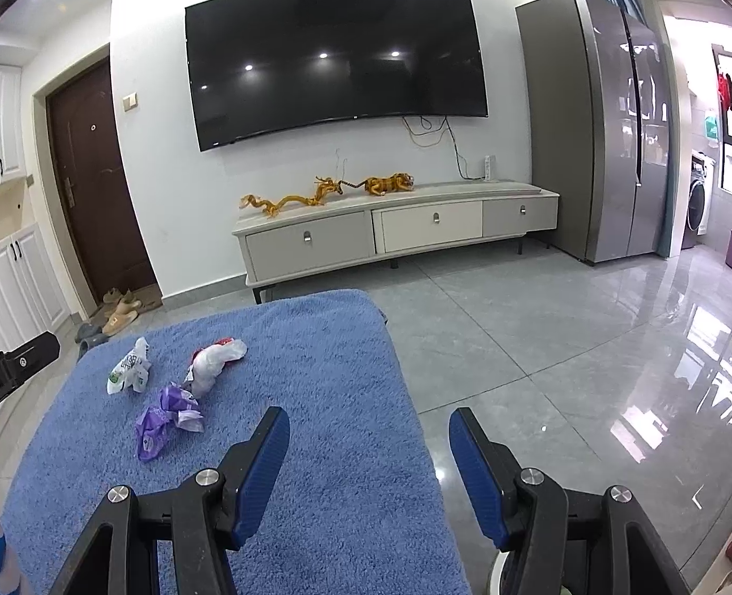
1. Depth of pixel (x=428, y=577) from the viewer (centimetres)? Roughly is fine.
roughly 15 cm
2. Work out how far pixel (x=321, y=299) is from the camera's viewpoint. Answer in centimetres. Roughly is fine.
roughly 49 cm
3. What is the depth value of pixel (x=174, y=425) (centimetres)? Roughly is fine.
roughly 27 cm
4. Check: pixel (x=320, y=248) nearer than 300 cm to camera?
yes
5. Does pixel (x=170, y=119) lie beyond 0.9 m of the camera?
yes
